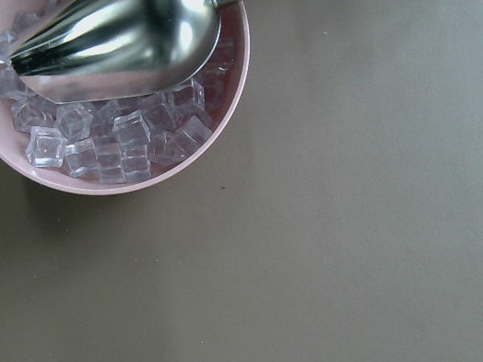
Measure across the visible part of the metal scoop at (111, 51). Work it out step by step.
True size: about 13.9 cm
Edges: (12, 51), (212, 51)
Size in the image = 212 - 12 = 200 px
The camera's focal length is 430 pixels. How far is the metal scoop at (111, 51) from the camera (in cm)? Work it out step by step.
Depth = focal length * true size / size in the image = 430 * 13.9 / 200 = 29.9 cm
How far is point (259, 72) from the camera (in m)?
0.37
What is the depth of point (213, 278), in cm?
36.2
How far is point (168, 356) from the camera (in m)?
0.36
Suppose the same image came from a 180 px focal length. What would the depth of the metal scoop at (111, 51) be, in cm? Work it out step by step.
Depth = focal length * true size / size in the image = 180 * 13.9 / 200 = 12.5 cm
